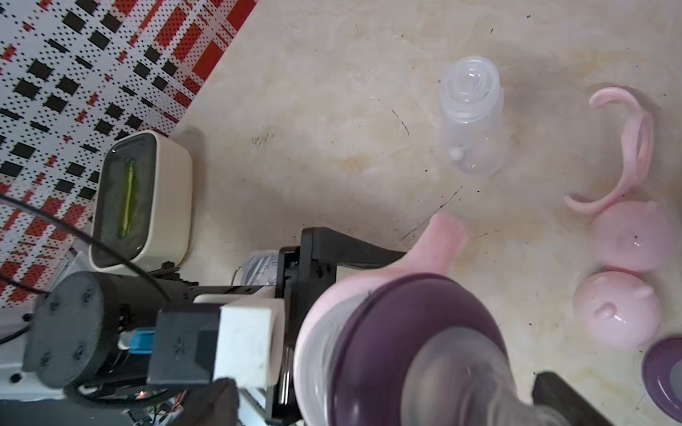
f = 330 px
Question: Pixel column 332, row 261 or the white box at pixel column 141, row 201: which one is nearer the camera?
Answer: pixel column 332, row 261

